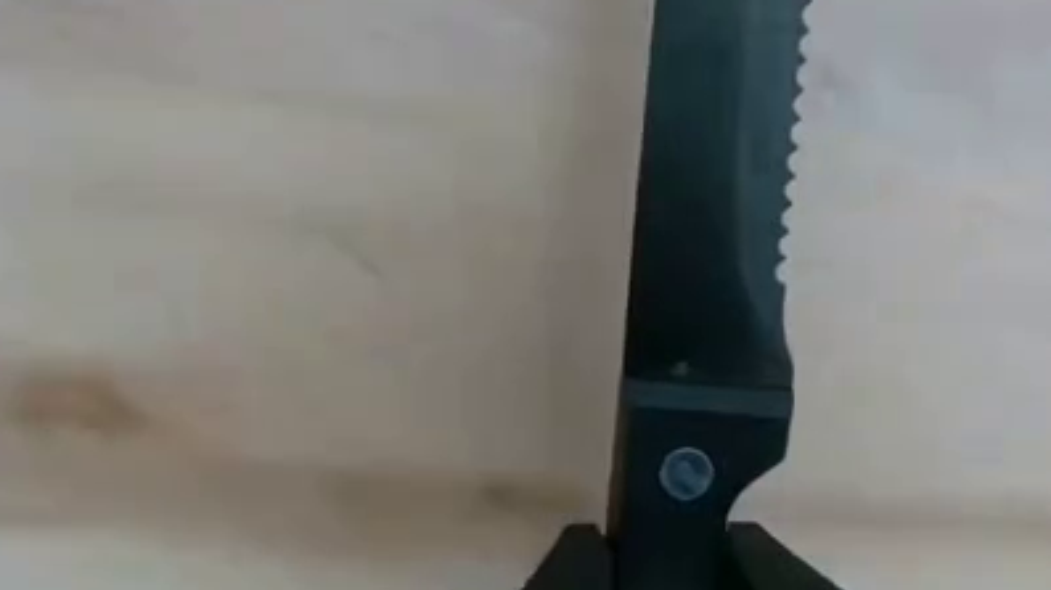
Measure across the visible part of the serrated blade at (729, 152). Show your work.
True span ≈ 1.7 cm
Edge pixels: (643, 148), (789, 155)
Apparent span = √((789 - 643)² + (155 - 148)²) = 146 px
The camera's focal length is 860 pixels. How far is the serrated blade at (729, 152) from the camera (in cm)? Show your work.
Depth = focal length · true span / apparent span = 860 · 1.7 / 146 = 10.0 cm
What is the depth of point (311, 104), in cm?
11.3
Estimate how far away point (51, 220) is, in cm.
11.0
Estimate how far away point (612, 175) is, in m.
0.121
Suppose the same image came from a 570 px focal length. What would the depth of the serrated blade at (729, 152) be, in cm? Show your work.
Depth = focal length · true span / apparent span = 570 · 1.7 / 146 = 6.6 cm
